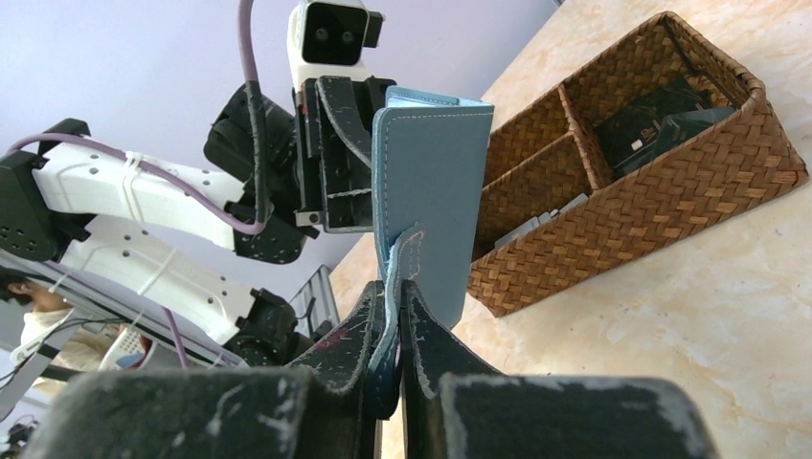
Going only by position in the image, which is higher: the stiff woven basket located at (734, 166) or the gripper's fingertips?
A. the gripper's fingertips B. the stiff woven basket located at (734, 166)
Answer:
B
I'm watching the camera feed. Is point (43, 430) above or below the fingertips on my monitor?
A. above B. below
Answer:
B
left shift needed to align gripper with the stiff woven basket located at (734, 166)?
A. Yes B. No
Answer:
B
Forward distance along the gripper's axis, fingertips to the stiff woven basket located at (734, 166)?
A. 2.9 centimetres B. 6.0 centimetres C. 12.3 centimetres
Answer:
C
